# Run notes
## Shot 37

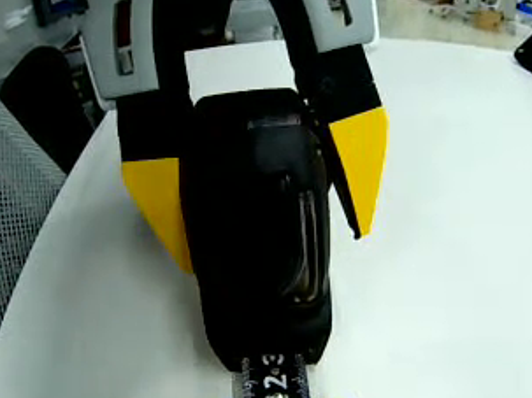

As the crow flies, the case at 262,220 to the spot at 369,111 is 0.054 metres.
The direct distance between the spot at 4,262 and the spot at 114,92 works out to 0.171 metres.
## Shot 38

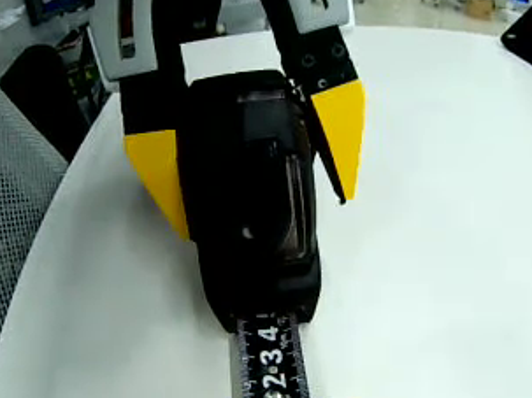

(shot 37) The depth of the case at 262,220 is 0.106 metres.
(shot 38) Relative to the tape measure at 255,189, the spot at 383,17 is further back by 2.822 metres.
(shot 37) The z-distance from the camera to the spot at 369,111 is 0.123 metres.
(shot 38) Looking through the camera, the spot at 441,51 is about 0.392 metres away.
